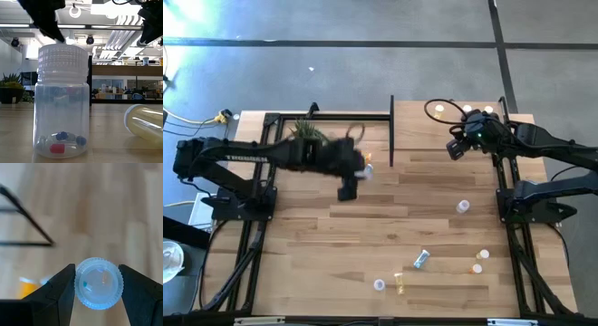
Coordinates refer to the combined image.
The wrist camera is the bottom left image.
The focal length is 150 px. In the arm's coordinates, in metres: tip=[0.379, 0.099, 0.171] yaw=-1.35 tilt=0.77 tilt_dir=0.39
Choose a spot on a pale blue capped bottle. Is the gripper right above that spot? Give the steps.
Pale blue capped bottle: at (98, 283)
Going straight down, the gripper lands at: (99, 271)
Error right in the picture ≈ 0.000 m
Error up in the picture ≈ -0.011 m
Picture right, in the arm's axes = (cos(yaw), sin(yaw)) = (cos(-1.35), sin(-1.35)) = (0.219, -0.976)
Picture up, in the arm's axes = (-sin(yaw), cos(yaw)) = (0.976, 0.219)
Move = error right * picture right + error up * picture up = 0.000 * (0.219, -0.976) + (-0.011) * (0.976, 0.219) = (-0.011, -0.002) m
New position = tip + move = (0.379, 0.099) + (-0.011, -0.002) = (0.368, 0.097) m
Distance to move = sqrt((-0.011)^2 + (-0.002)^2) = 0.011 m
Lined up (within 0.02 m)? 0.011 < 0.02, so yes
